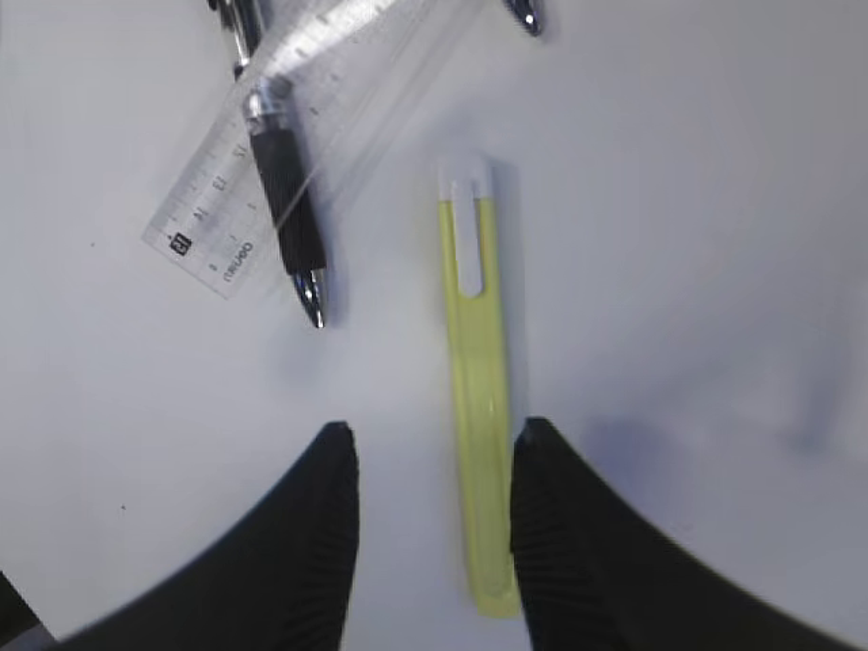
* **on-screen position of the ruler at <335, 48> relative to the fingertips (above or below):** above
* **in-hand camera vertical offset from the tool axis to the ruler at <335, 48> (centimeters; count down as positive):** -6.1
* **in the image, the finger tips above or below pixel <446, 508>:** above
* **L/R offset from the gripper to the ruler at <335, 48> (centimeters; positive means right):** -2.2
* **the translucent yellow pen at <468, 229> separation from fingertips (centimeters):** 6.6
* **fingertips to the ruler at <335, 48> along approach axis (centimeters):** 8.4
